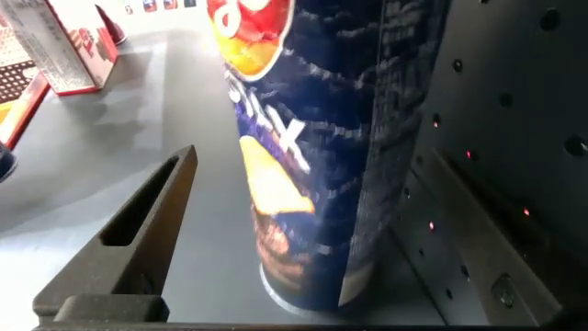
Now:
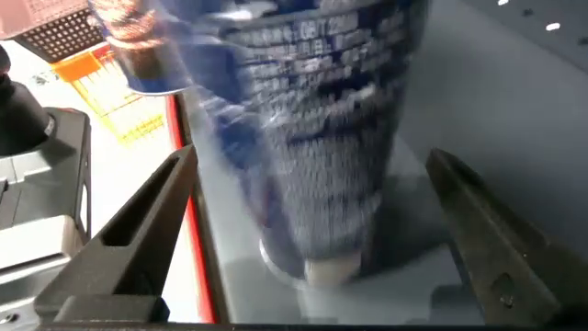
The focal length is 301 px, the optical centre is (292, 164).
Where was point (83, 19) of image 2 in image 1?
[18, 72]
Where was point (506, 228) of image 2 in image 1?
on the gripper
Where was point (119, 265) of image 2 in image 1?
on the gripper
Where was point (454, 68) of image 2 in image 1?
hidden
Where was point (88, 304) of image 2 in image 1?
on the gripper
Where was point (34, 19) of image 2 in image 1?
out of view
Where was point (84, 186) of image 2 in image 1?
out of view
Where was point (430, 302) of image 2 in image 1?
out of view
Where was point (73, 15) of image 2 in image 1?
[8, 66]
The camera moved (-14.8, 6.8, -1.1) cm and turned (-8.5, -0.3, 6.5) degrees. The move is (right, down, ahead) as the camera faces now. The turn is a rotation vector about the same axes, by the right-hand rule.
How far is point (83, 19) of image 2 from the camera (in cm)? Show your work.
Same point in image 1: (18, 72)
Lens distortion: small
Without the rotation = (18, 72) rotated by (8.5, 0.3, -6.5) degrees = (-5, 55)
Disparity in x = -5 - 83 = -88 px
Pixels from centre = -5 - 292 = -297 px
Depth = (focal length × move right - pixels from centre × move ahead) / disparity = (301 × (-14.8) - (-297) × (-1.1)) / (-88) = (-4454.8 - 326.7) / (-88) = -4781.5 / (-88) = 54.3 cm
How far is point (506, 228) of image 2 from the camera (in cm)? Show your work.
Same point in image 1: it moves with the camera, so can't triangulate
Depth by eye ≈ 8.3 cm
